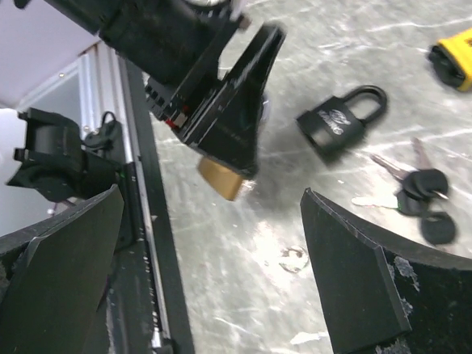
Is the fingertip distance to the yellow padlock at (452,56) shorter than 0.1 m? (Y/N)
N.
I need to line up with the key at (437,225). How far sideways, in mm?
Right 190 mm.
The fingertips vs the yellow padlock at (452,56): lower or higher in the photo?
Lower.
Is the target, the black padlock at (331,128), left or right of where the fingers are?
Right.
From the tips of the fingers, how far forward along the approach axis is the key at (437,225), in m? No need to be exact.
About 0.05 m.
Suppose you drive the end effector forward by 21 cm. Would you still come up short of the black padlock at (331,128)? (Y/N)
N.
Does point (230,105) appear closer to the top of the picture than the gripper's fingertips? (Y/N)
Y.
